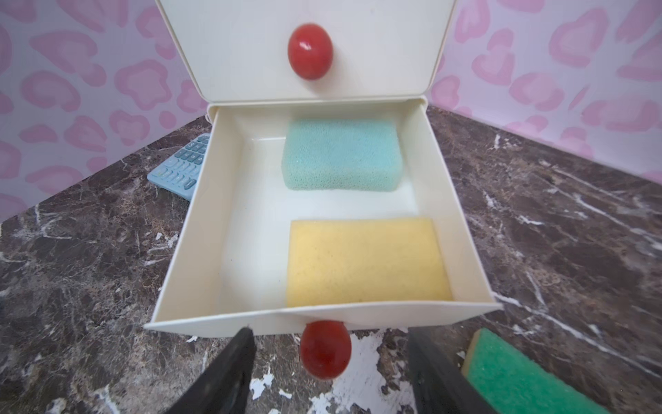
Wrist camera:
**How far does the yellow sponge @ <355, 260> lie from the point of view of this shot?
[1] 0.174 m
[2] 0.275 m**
1

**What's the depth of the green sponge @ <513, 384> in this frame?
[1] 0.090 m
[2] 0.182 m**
2

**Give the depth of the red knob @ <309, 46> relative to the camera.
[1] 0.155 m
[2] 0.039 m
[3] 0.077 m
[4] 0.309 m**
1

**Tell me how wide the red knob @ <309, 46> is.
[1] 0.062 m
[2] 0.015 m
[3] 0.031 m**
3

